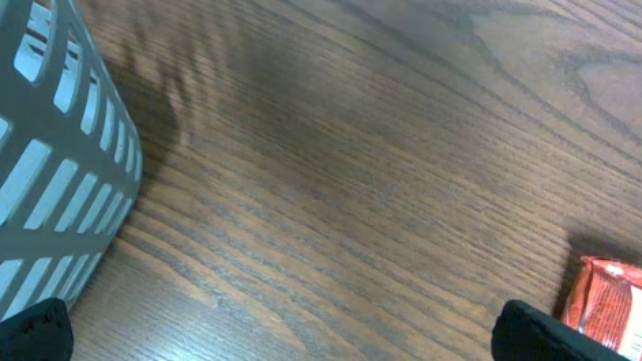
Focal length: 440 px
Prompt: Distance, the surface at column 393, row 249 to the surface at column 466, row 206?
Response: 0.057m

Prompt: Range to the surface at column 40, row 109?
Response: 0.119m

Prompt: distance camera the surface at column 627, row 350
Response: 0.251m

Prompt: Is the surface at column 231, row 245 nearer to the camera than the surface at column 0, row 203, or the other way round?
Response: the surface at column 0, row 203

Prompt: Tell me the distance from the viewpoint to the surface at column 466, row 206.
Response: 0.296m

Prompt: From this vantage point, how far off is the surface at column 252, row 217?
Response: 0.274m

